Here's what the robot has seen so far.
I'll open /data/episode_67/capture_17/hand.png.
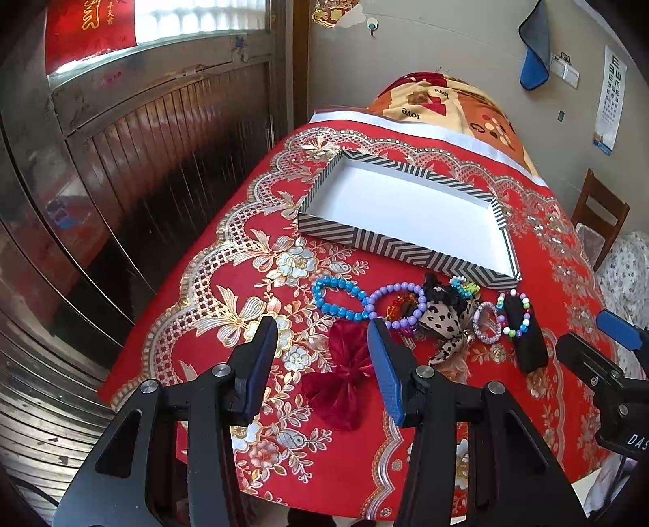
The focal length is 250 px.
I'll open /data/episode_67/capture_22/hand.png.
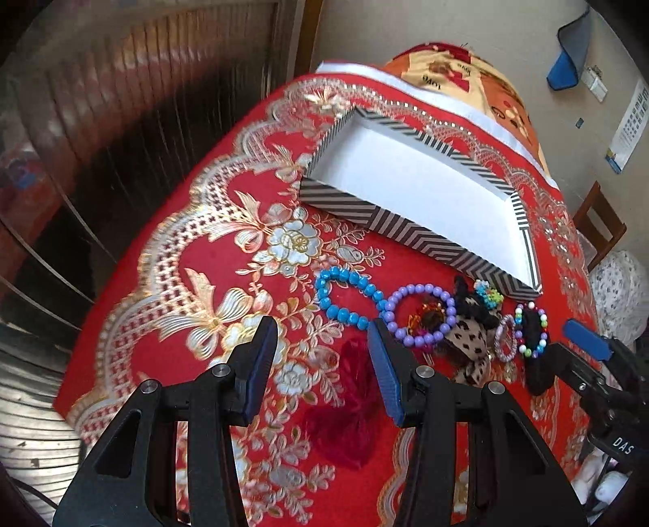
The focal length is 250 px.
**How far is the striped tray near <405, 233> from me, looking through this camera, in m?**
0.243 meters.

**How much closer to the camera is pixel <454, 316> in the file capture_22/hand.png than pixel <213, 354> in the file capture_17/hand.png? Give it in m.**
0.040 meters.

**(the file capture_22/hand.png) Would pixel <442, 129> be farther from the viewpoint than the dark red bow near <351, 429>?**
Yes.

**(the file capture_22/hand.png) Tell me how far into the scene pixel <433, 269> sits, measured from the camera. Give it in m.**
0.255 meters.

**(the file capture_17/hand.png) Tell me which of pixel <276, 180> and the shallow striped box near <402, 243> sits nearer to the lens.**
The shallow striped box near <402, 243>.

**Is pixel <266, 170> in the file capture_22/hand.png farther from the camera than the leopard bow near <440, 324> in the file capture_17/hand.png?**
Yes.

